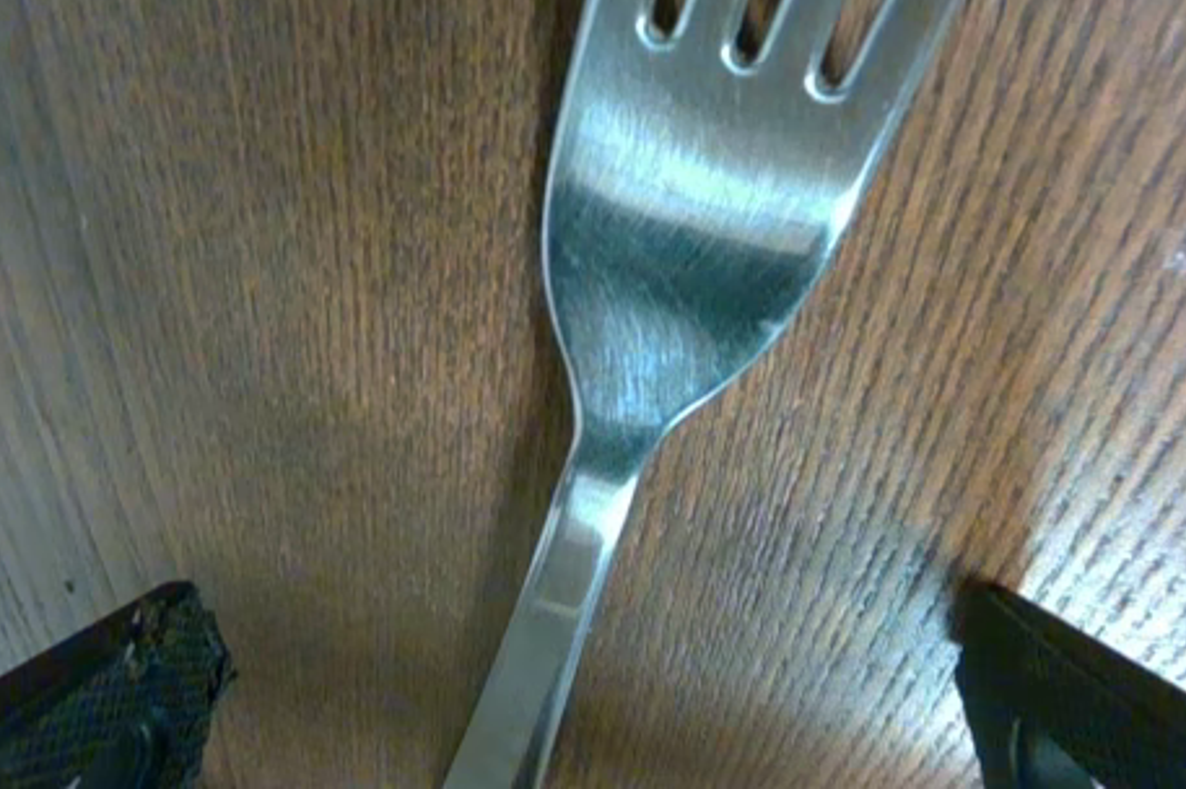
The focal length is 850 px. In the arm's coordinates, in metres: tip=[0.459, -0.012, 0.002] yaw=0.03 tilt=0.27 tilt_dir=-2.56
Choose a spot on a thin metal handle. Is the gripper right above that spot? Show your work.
Thin metal handle: pixel (535, 631)
Where the gripper would land: (596, 579)
Gap right in the image ≈ -0.007 m
Gap up in the image ≈ -0.011 m
Image right, in the arm's axes = (cos(yaw), sin(yaw)) = (cos(0.03), sin(0.03)) = (1.000, 0.030)
Image up, in the arm's axes = (-sin(yaw), cos(yaw)) = (-0.030, 1.000)
Move = gap right × image right + gap up × image up = -0.007 × (1.000, 0.030) + (-0.011) × (-0.030, 1.000) = (-0.007, -0.011) m
Goal = tip + move = (0.459, -0.012) + (-0.007, -0.011) = (0.452, -0.023) m
Length of the move = √((-0.007)² + (-0.011)²) = 0.013 m
Lined up (within 0.02 m)? 0.013 < 0.02, so yes
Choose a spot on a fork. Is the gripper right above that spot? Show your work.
Fork: pixel (714, 151)
Where the gripper would land: (596, 579)
Gap right in the image ≈ 0.010 m
Gap up in the image ≈ 0.054 m
Image right, in the arm's axes = (cos(yaw), sin(yaw)) = (cos(0.03), sin(0.03)) = (1.000, 0.030)
Image up, in the arm's axes = (-sin(yaw), cos(yaw)) = (-0.030, 1.000)
Move = gap right × image right + gap up × image up = 0.010 × (1.000, 0.030) + 0.054 × (-0.030, 1.000) = (0.008, 0.054) m
Goal = tip + move = (0.459, -0.012) + (0.008, 0.054) = (0.467, 0.042) m
Length of the move = √(0.008² + 0.054²) = 0.055 m
Lined up (within 0.02 m)? 0.055 ≥ 0.02, so no
